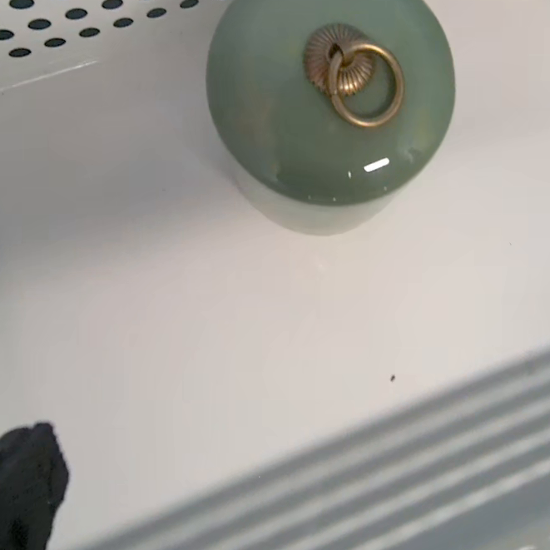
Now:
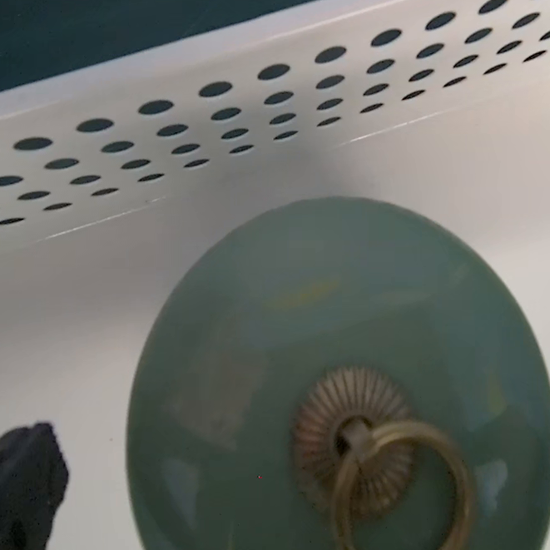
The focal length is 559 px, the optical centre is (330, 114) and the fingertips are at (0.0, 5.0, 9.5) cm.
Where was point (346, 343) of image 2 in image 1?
[331, 15]
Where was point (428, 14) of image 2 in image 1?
out of view
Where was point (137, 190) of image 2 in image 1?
[181, 13]
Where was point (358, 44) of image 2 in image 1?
out of view
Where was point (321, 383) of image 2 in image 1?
[317, 32]
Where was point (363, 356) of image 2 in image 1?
[340, 21]
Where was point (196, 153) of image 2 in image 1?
out of view
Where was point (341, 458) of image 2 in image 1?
[331, 62]
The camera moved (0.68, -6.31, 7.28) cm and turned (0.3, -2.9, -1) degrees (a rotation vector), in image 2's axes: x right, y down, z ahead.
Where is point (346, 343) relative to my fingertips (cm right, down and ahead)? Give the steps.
In image 1: (331, 15)
Lens distortion: small, but non-square pixels can throw off triangulation
Estimated depth ≈ 9.6 cm
Right of the camera ≈ 0.3 cm
Down from the camera ≈ 3.6 cm
Offset = (right, down, depth) − fingertips = (0.3, 3.6, 9.6) − (0.0, 5.0, 9.5) = (0.3, -1.4, 0.1) cm
Between the fingers? maybe
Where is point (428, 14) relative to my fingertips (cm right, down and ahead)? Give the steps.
In image 1: out of view, so can't triangulate
Estimated depth ≈ 14.1 cm
Right of the camera = (x − centre x) × depth / focal length = (428 − 330) × 14.1 / 559 = 2.5 cm
Down from the camera = (y − centre y) × depth / focal length = (14 − 114) × 14.1 / 559 = -2.5 cm
Offset = (right, down, depth) − fingertips = (2.5, -2.5, 14.1) − (0.0, 5.0, 9.5) = (2.5, -7.5, 4.6) cm
Between the fingers? no
